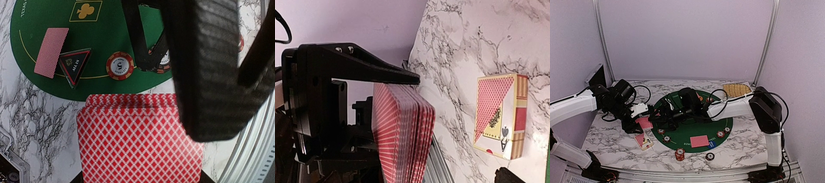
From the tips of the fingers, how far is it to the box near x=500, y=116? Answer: About 126 mm.
